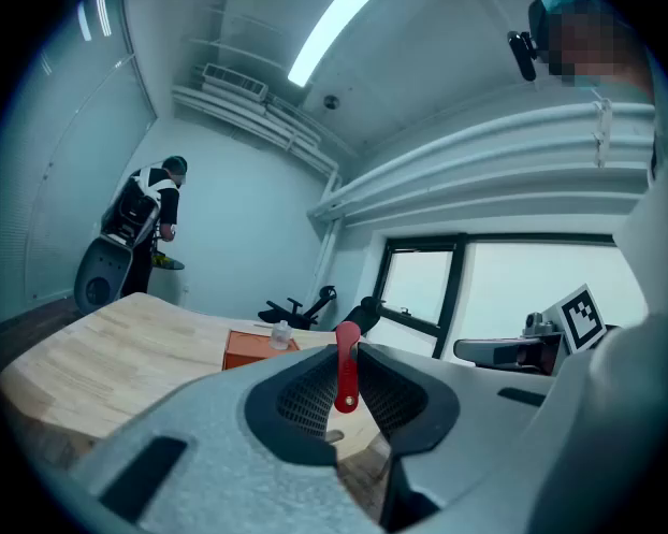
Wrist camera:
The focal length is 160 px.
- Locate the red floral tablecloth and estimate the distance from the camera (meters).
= Not visible.
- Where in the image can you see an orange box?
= 251,347
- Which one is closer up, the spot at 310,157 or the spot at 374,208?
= spot at 374,208
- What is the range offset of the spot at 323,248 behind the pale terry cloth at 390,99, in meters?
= Not in frame.
